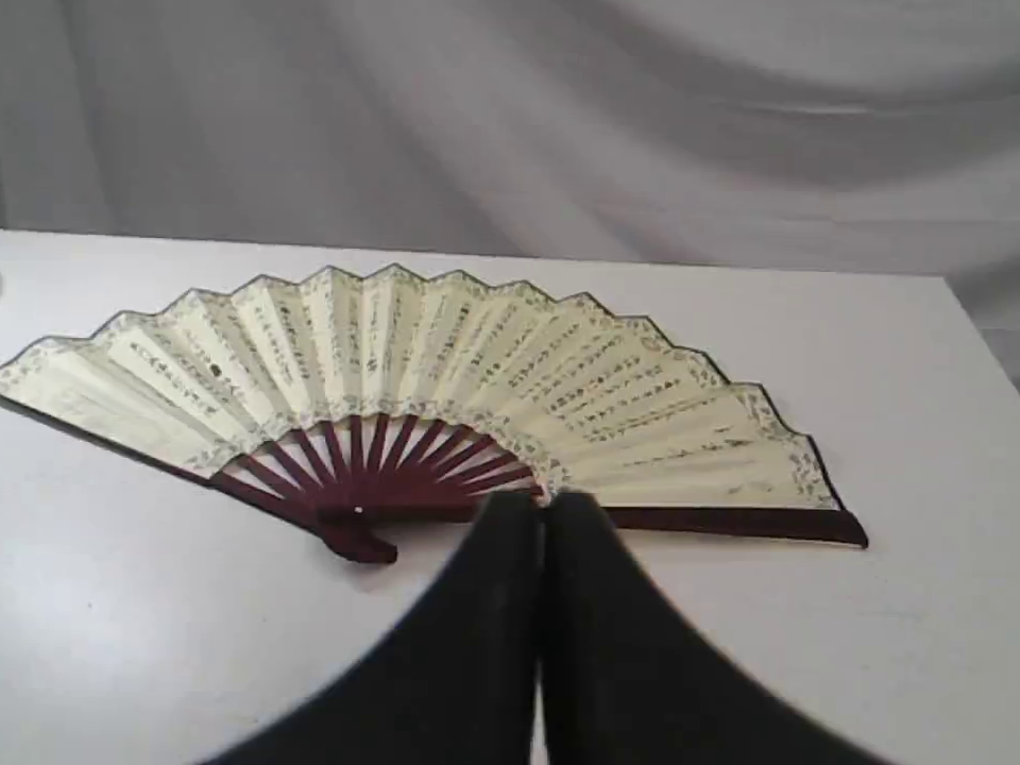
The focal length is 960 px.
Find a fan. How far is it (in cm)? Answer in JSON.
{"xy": [404, 373], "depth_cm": 70.8}
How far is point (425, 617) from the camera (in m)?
0.08
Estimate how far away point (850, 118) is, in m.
1.66
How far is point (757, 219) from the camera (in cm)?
176.8
